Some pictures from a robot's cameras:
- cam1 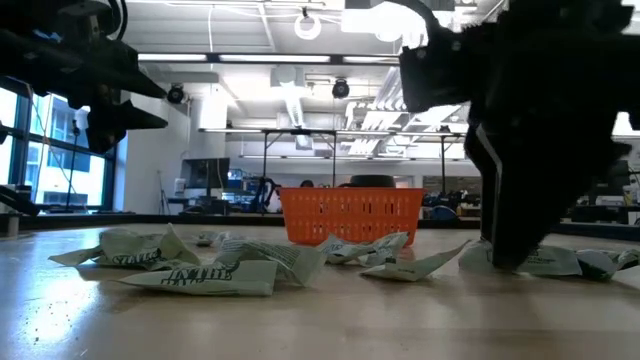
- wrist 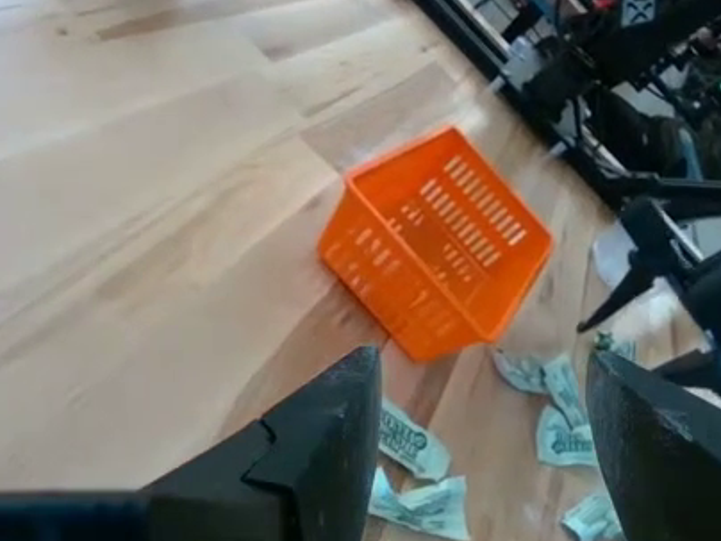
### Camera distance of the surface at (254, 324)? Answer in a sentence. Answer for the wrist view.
The distance from the camera to the surface at (254, 324) is 28.3 cm.

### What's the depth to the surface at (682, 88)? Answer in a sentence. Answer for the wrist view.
Seen from the camera, the surface at (682, 88) lies at a depth of 177.3 cm.

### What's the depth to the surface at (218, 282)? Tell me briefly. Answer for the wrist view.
The camera depth at the surface at (218, 282) is 28.5 cm.

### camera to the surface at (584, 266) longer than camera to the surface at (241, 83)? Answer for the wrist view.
Yes

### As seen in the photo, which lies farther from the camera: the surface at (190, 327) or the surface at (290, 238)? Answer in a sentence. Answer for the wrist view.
Out of the surface at (190, 327) and the surface at (290, 238), the one further from the camera is the surface at (290, 238).

